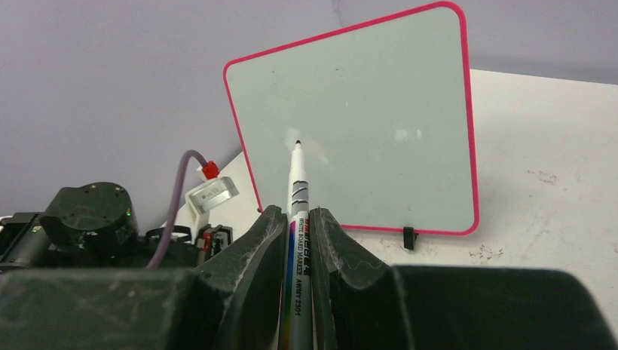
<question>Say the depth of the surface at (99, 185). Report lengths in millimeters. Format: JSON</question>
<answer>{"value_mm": 301}</answer>
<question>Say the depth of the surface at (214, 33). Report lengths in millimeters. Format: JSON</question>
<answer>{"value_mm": 692}</answer>
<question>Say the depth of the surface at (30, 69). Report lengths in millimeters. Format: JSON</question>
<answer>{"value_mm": 533}</answer>
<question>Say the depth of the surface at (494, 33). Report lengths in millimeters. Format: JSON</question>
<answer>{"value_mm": 596}</answer>
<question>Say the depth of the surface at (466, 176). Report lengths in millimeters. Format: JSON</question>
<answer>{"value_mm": 388}</answer>
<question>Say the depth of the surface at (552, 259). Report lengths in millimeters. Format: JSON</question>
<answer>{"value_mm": 380}</answer>
